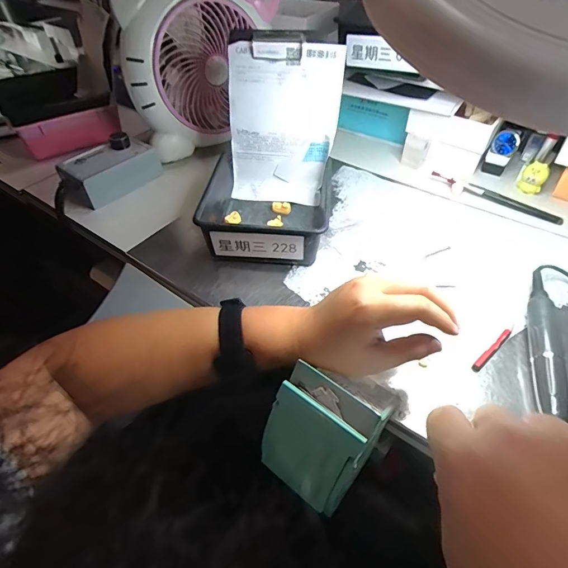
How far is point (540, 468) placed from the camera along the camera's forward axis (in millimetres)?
150

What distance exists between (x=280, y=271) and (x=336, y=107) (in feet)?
0.781

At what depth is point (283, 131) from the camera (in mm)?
534

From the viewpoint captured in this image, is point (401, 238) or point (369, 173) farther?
point (369, 173)

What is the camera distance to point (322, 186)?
0.560m

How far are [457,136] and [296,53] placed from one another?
300 mm

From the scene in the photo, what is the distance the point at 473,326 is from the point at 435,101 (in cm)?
38.9

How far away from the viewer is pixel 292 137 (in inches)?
21.21

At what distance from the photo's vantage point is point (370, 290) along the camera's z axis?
1.016 ft

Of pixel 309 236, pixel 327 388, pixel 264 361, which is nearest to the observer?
pixel 327 388

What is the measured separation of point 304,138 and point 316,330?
0.326 m

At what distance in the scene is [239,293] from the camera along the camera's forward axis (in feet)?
1.476

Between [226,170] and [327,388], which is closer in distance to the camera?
[327,388]

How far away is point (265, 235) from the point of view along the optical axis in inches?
17.43

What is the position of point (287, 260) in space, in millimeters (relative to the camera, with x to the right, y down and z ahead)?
(5, -30, 471)

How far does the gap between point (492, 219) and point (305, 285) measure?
12.19 inches

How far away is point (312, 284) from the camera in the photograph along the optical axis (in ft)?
1.501

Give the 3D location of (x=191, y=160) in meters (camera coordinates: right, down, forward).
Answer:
(-0.161, -0.215, 0.658)

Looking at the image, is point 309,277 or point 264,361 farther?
point 309,277

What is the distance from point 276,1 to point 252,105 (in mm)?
247

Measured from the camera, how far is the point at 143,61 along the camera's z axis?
21.20 inches

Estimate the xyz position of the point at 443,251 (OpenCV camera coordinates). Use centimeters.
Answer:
(21.0, -4.3, 49.7)

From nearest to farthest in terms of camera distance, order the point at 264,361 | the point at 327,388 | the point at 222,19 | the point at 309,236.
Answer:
the point at 327,388, the point at 264,361, the point at 309,236, the point at 222,19
